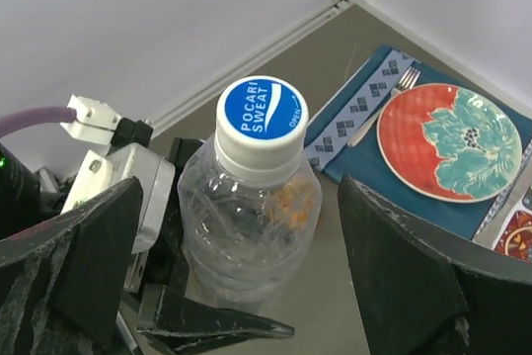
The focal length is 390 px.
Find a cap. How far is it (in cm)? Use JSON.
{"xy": [262, 110], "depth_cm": 12.0}
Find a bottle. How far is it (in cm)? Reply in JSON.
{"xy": [248, 188], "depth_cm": 13.7}
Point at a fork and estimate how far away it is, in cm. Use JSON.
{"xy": [409, 79], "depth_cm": 71.0}
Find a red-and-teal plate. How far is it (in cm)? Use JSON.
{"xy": [448, 141], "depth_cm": 63.0}
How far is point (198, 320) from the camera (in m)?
0.211
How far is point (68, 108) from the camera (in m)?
0.166
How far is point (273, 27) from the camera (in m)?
0.839
